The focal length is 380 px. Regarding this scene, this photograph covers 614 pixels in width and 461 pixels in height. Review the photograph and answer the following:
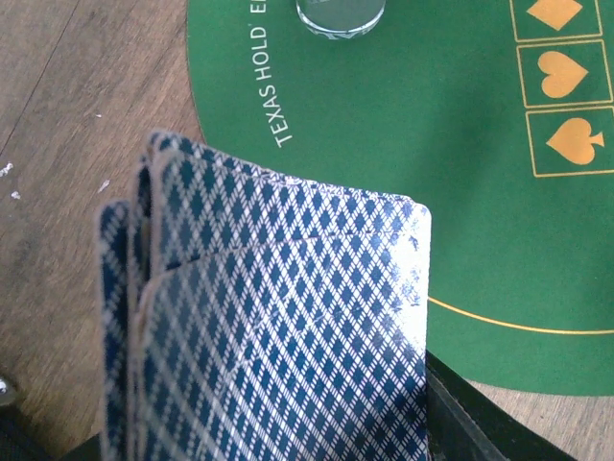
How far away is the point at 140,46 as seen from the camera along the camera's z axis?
25.6 centimetres

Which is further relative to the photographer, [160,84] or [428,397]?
[160,84]

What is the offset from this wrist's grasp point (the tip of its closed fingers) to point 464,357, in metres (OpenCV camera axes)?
(0.091, 0.039, 0.126)

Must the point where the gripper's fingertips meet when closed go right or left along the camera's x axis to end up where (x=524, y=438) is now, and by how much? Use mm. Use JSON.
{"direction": "right", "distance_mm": 31}

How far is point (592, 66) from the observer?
9.43 inches

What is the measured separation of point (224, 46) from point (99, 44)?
8.9 centimetres

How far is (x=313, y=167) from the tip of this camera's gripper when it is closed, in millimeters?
162

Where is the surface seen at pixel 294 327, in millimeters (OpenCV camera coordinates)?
(-3, 16, 64)

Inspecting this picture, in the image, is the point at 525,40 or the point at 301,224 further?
the point at 525,40

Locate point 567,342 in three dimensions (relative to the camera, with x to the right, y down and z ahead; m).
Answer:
(0.152, 0.064, 0.220)

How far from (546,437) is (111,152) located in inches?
12.63

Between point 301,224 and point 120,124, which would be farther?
point 120,124

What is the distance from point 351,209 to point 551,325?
0.211 meters

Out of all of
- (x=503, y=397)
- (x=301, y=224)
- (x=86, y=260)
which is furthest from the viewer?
(x=86, y=260)

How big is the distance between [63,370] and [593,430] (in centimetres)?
31.8

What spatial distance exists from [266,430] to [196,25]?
0.885ft

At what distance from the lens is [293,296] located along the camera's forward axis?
6.4 centimetres

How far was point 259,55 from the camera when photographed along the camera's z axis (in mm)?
250

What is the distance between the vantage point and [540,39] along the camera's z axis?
243mm

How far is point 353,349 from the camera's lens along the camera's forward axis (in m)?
0.070

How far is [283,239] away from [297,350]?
1.9 cm

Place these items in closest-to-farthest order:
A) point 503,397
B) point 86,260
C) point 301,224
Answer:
1. point 301,224
2. point 503,397
3. point 86,260

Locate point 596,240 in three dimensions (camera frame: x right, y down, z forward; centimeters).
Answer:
(17.4, 0.4, 22.6)

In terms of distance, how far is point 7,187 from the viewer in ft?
0.812

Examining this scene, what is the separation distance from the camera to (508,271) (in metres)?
0.226

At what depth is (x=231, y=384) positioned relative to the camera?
5.7 cm

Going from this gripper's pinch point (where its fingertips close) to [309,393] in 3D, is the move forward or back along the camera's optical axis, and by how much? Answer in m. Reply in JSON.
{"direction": "back", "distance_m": 0.029}
